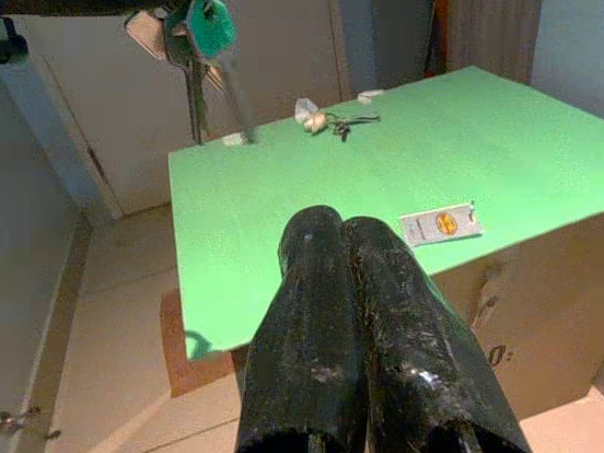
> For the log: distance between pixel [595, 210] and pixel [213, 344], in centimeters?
roughly 42.0 cm
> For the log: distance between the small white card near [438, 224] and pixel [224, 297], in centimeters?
roughly 24.2 cm
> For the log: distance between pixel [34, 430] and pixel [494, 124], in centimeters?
roughly 104.9 cm
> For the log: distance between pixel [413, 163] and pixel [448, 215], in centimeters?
roughly 12.3 cm
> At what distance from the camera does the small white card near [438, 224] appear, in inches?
roughly 18.9 in
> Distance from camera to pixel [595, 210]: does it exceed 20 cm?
yes
